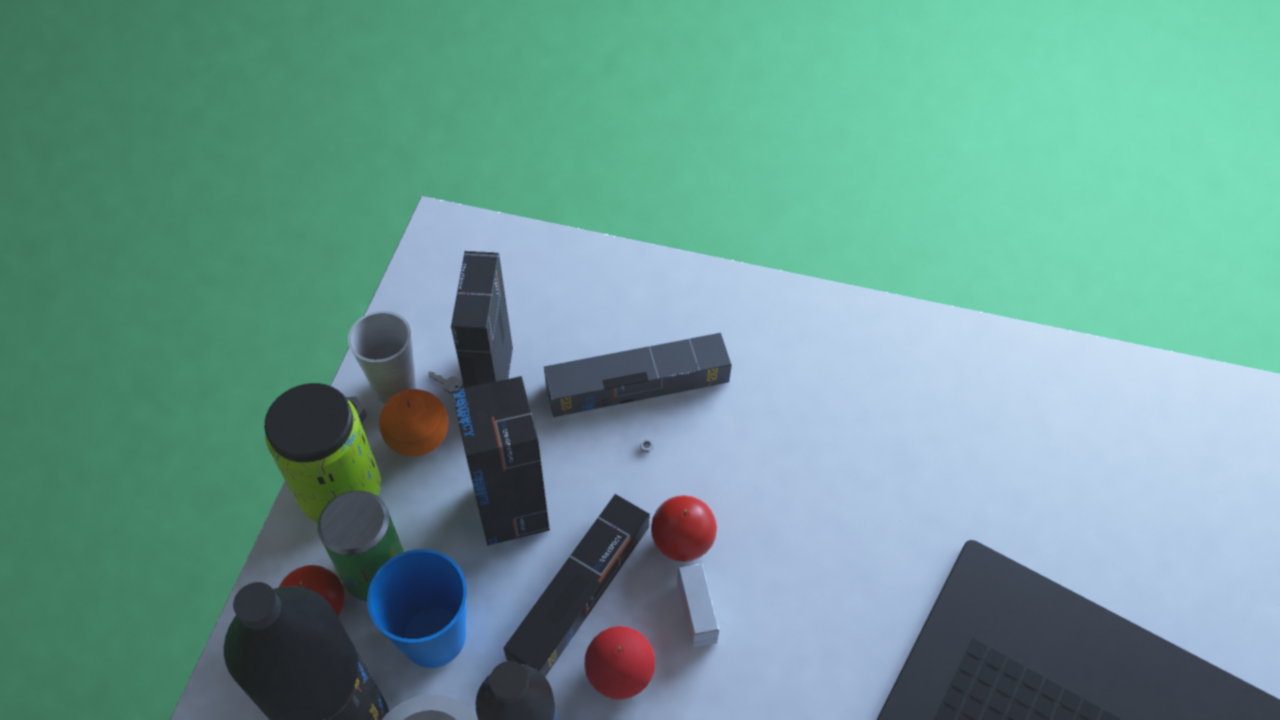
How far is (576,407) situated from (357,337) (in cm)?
24.6

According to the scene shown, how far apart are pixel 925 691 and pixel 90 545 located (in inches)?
61.72

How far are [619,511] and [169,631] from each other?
1.151 m

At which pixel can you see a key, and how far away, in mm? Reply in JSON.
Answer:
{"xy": [448, 382], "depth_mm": 1293}

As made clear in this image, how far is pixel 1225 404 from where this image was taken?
129.2 cm

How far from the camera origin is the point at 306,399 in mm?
1109

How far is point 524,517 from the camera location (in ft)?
3.796

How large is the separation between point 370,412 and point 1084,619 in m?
0.775

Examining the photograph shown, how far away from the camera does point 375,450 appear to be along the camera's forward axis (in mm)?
1248

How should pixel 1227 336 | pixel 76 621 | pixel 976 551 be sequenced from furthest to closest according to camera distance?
pixel 1227 336
pixel 76 621
pixel 976 551

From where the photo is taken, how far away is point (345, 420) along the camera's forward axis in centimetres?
109.7

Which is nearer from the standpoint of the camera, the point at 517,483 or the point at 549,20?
the point at 517,483

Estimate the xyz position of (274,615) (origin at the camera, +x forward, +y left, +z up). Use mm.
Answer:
(830, 263, -184)

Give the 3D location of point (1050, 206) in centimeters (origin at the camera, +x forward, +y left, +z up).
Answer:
(250.9, -89.3, 33.4)

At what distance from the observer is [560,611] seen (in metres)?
1.114

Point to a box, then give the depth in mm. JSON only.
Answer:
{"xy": [503, 459], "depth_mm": 1050}

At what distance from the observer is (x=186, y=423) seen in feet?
7.174

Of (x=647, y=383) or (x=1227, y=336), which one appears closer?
(x=647, y=383)

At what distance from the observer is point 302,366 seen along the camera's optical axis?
2.260 metres
